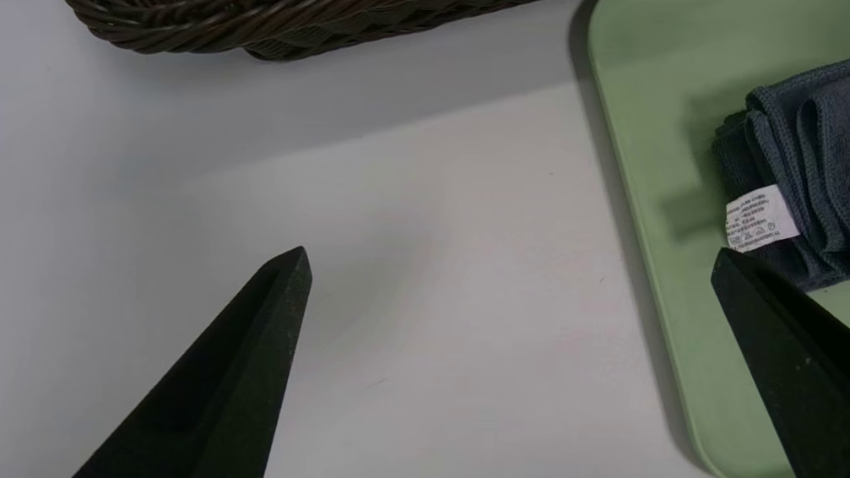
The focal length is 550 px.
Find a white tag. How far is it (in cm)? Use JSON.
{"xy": [759, 216], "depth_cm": 24.4}
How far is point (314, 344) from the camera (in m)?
0.28
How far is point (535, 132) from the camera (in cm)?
28.7
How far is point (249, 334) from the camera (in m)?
0.09
